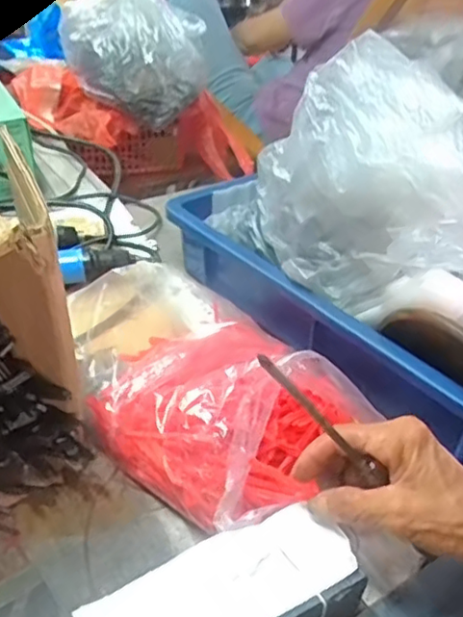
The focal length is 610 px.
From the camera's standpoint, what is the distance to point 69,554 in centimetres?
38.6

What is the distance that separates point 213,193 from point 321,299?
8.29 inches

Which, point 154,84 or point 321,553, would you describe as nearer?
point 321,553

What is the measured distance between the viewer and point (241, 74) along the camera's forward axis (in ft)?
4.86

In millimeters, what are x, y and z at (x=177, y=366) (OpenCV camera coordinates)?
(-40, 43, 448)

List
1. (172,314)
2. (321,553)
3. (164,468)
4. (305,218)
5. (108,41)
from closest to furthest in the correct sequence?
1. (321,553)
2. (164,468)
3. (305,218)
4. (172,314)
5. (108,41)

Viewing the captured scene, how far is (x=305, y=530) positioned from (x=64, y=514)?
168mm

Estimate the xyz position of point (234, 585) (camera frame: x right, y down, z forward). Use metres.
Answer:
(0.002, 0.154, 0.330)

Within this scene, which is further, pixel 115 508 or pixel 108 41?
pixel 108 41

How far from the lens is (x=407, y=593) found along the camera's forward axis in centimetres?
37.1

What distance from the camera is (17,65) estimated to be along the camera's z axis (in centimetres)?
95.6

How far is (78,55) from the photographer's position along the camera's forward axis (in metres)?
0.91

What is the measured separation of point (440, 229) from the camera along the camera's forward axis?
382 mm

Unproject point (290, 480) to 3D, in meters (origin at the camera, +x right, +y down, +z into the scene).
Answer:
(0.035, 0.104, 0.363)

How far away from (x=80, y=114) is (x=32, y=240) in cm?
68.7

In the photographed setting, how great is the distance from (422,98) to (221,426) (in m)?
0.26

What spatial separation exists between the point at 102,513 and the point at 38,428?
0.07 metres

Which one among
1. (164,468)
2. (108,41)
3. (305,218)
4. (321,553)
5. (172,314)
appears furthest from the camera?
(108,41)

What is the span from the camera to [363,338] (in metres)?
0.46

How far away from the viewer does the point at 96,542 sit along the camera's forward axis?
1.294ft

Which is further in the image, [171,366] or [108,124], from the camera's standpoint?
[108,124]

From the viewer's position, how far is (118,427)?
43.9 cm

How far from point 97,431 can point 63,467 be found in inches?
1.45
